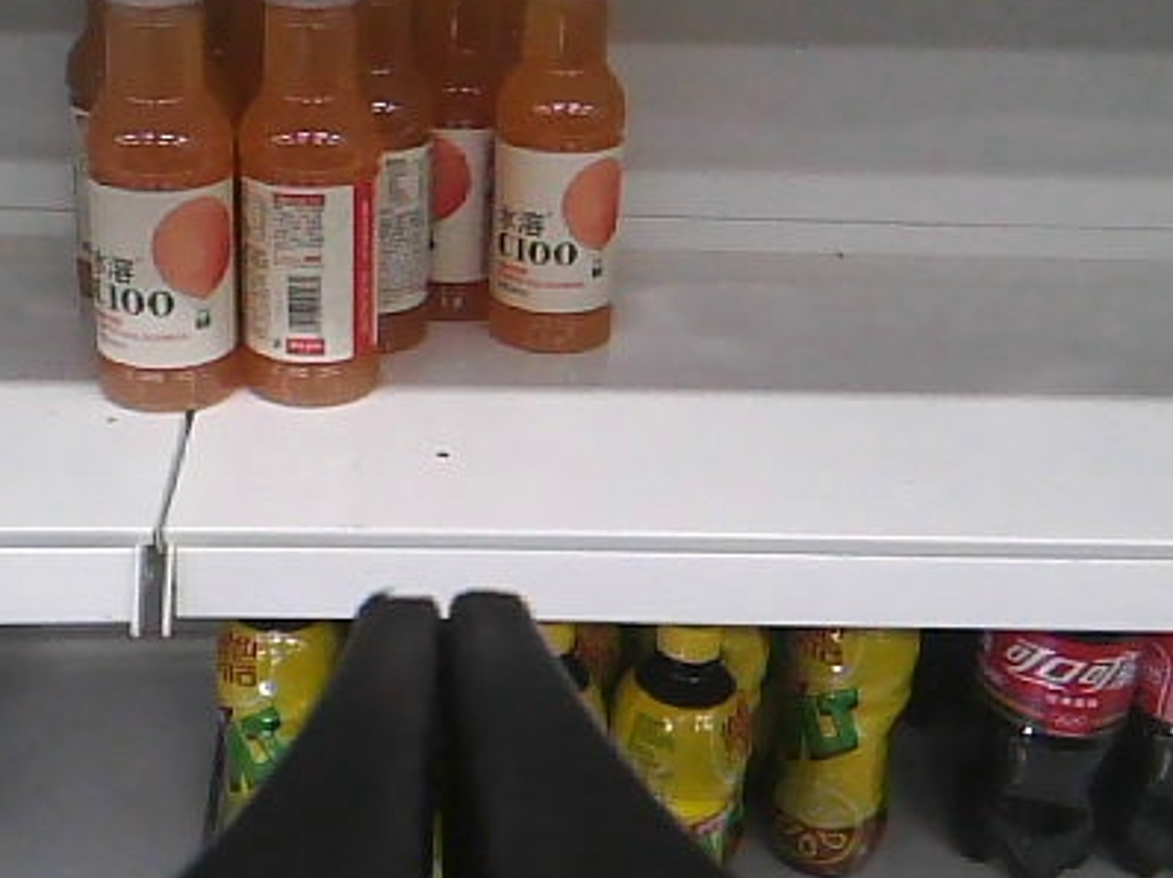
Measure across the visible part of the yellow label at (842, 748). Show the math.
Real size ≈ 5.8 cm
Opposite edges: (775, 741), (886, 753)
Apparent size = √((886 - 775)² + (753 - 741)²) = 112 px
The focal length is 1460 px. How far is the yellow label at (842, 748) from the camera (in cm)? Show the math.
Distance from the camera = focal length × real size / apparent size = 1460 × 5.8 / 112 = 75.6 cm
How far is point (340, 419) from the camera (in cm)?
65.4
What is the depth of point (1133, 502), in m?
0.611
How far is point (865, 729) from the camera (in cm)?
77.3
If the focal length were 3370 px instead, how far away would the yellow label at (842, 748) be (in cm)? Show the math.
Distance from the camera = focal length × real size / apparent size = 3370 × 5.8 / 112 = 174.5 cm
